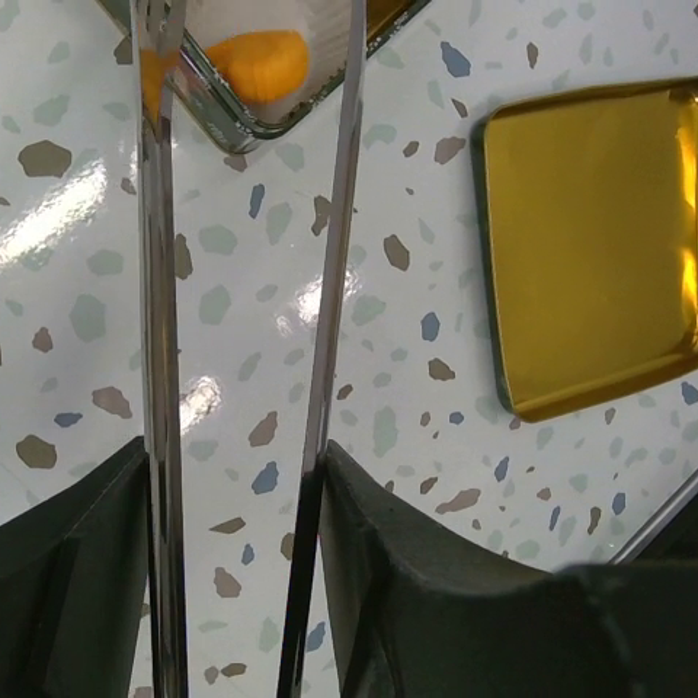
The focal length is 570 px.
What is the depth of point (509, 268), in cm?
31.8
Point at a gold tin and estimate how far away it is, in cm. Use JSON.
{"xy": [601, 178], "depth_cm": 32.9}
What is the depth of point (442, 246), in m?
0.305
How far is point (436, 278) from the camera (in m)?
0.308
